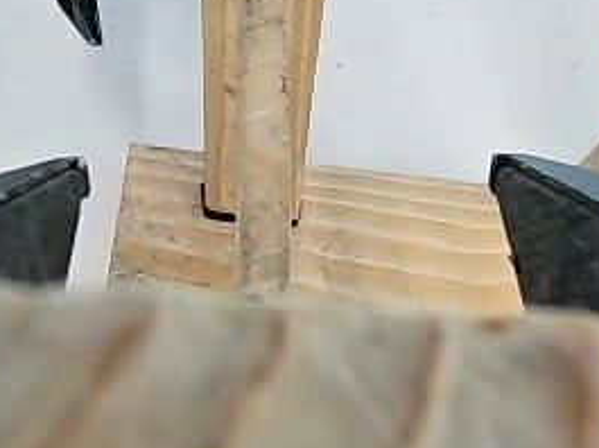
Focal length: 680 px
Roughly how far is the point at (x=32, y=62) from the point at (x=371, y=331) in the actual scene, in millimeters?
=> 287 mm
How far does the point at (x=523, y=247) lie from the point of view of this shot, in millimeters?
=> 102 mm
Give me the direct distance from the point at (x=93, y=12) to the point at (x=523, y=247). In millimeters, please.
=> 178 mm
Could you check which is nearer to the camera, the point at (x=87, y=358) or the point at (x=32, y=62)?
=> The point at (x=87, y=358)
